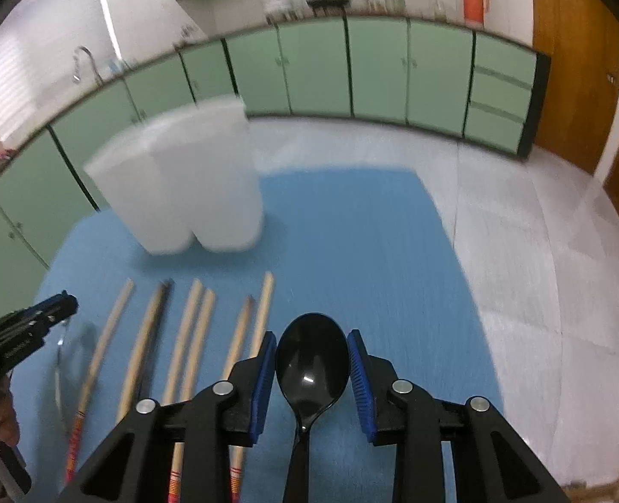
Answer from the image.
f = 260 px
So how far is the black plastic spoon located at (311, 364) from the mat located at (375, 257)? 13.6 cm.
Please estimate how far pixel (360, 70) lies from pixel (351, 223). 155.7 cm.
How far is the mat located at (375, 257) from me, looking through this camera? 21.9 cm.
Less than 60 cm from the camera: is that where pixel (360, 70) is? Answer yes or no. No.
